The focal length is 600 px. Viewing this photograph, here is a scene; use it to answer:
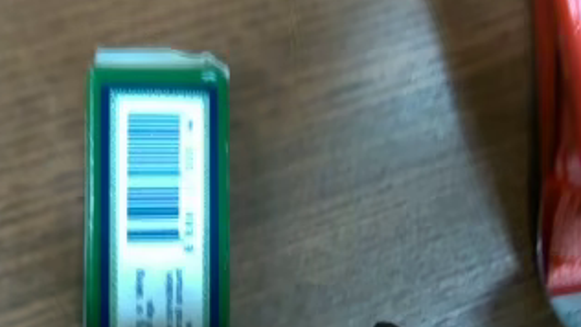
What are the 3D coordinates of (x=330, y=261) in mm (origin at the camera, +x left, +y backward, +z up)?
(-9, -154, -24)

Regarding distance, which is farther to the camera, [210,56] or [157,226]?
[210,56]

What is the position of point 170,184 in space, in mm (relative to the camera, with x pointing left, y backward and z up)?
(21, -103, -4)

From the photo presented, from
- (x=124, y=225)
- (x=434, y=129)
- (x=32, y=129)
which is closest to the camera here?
(x=124, y=225)

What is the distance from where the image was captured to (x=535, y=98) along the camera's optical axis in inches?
7.04

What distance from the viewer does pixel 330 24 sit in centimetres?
15.4

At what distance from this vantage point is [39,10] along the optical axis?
0.124 metres

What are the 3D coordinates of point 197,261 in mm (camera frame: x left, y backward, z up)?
(17, -105, -17)

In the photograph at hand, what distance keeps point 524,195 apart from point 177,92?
11.3 cm

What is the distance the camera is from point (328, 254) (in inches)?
6.04

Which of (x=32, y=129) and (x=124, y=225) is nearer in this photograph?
(x=124, y=225)

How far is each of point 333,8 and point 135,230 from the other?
8.2cm

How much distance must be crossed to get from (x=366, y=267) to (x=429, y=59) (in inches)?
2.23

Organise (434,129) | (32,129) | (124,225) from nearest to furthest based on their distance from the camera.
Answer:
1. (124,225)
2. (32,129)
3. (434,129)

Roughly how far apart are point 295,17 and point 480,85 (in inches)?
2.19

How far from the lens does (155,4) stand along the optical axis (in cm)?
13.5

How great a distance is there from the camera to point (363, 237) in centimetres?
15.7

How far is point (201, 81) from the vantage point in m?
0.105

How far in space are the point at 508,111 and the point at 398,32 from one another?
0.128 ft

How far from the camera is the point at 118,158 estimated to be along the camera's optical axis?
10.0cm

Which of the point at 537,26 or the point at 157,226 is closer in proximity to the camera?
the point at 157,226

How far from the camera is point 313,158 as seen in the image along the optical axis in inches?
5.97

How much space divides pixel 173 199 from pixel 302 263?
0.182 feet
